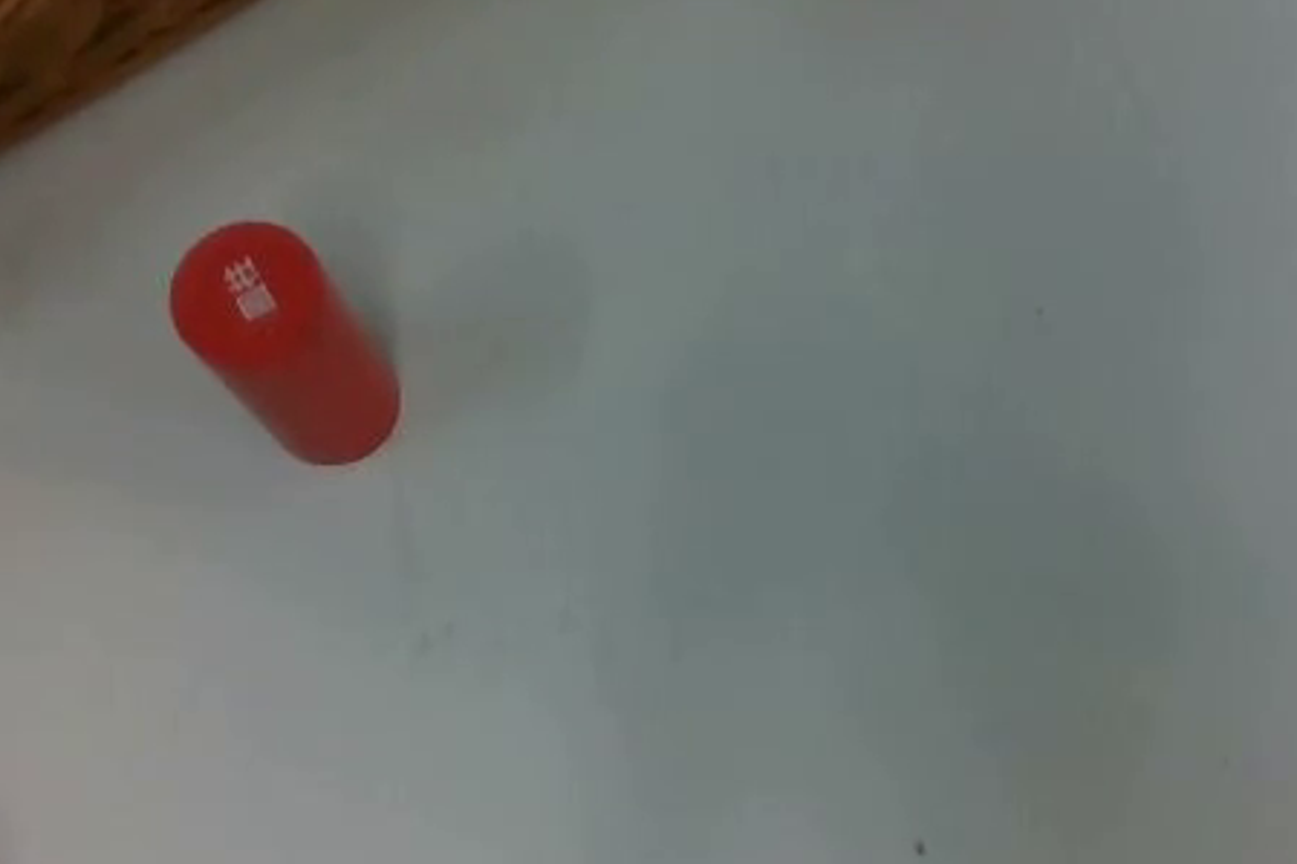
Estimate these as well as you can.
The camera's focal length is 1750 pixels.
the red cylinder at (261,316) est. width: 2.8 centimetres
